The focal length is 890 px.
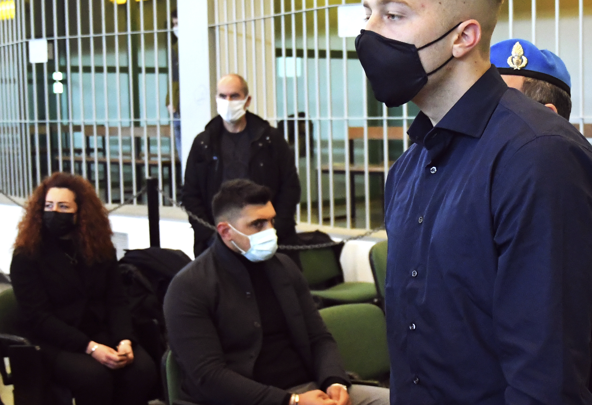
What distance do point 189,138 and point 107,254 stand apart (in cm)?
327

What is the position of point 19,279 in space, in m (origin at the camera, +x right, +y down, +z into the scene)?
(-1.29, 0.36, 4.29)

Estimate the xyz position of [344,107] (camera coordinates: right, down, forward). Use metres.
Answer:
(0.41, -0.81, 7.59)

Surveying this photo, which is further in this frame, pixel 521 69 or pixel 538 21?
pixel 538 21

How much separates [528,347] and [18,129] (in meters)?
8.83

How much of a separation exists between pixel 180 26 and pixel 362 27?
6432 mm

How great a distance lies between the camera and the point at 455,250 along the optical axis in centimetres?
140

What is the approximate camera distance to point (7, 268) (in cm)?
935

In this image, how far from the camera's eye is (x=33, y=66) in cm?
933

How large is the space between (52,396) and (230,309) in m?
1.22

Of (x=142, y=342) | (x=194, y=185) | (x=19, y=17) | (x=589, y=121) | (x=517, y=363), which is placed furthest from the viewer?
(x=19, y=17)

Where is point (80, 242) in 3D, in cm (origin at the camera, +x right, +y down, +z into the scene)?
(-104, 20, 443)

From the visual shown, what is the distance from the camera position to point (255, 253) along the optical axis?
3550 mm

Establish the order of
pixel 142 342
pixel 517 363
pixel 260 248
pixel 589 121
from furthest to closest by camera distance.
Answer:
pixel 589 121
pixel 142 342
pixel 260 248
pixel 517 363

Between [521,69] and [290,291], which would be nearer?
[521,69]

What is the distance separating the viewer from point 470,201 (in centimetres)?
139

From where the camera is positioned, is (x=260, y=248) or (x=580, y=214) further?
(x=260, y=248)

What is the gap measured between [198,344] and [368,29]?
1.92m

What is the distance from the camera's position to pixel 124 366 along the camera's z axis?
425 centimetres

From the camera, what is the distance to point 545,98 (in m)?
2.02

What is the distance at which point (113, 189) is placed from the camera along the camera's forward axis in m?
10.8

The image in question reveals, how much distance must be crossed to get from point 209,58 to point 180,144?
0.86 metres

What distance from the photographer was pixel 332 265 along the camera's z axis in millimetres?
6048
